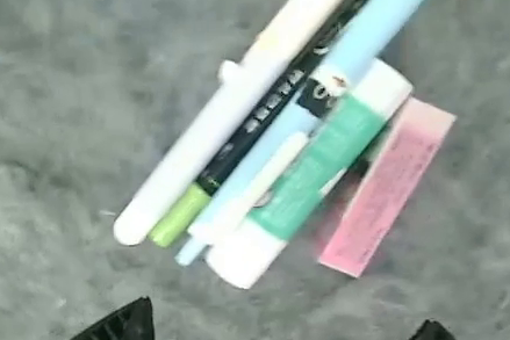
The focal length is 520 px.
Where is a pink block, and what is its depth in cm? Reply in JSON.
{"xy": [367, 205], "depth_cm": 17.0}
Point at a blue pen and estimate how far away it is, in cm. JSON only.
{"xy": [372, 29], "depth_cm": 15.3}
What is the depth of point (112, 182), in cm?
18.0
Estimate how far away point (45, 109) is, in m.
0.172
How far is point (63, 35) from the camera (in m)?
0.163
